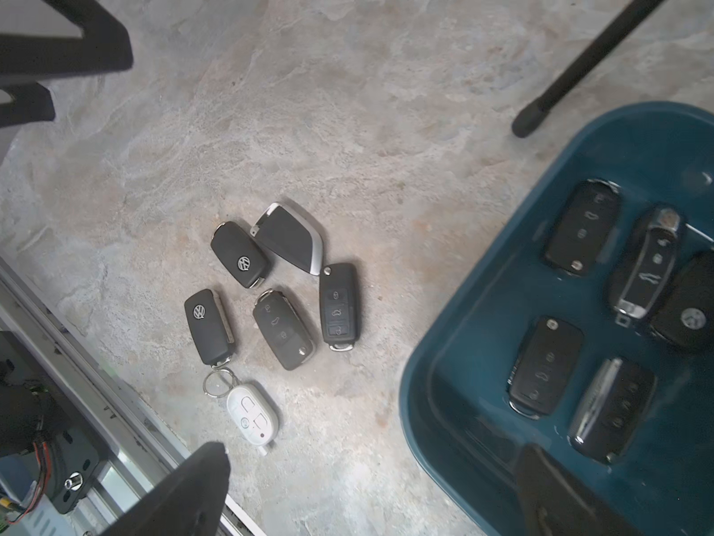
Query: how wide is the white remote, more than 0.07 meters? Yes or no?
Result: no
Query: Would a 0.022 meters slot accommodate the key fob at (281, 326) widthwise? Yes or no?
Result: no
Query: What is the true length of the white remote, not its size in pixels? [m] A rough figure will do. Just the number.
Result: 0.05
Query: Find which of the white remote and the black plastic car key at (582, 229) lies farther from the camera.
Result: white remote
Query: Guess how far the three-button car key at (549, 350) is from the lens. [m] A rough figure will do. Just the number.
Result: 0.21
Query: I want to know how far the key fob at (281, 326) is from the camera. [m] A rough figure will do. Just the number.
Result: 0.26
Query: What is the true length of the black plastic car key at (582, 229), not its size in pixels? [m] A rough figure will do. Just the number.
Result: 0.07
